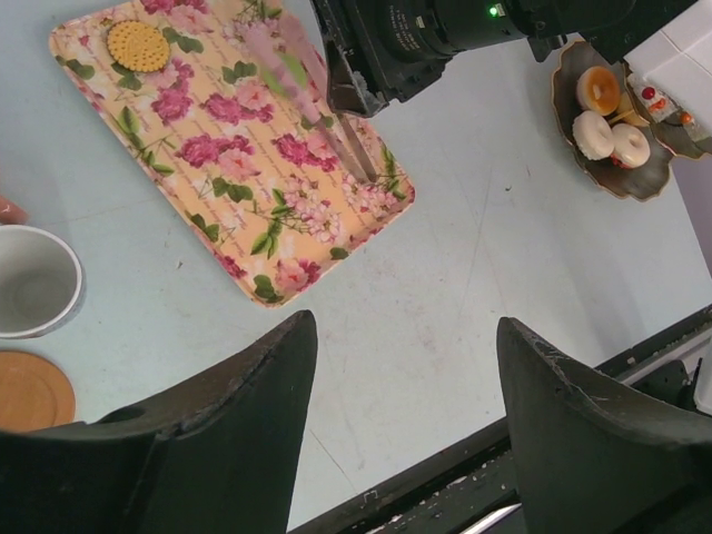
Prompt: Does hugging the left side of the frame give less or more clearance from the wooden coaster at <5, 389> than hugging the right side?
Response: Less.

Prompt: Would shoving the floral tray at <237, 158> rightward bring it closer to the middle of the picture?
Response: Yes.

